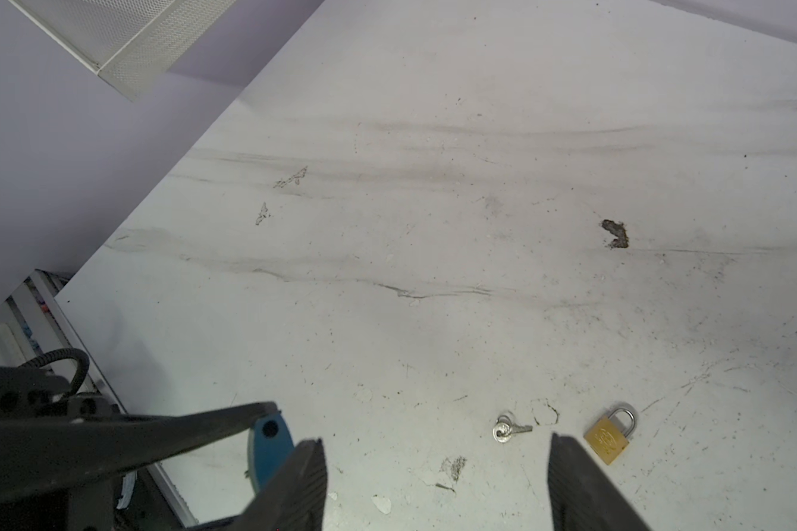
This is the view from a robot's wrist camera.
Toward which side edge of the image should the small brass padlock seen at (606, 436) be moved to line up with the gripper? left
Name the horizontal direction in the image that the silver key seen at (504, 430) should be moved to align with the gripper. left
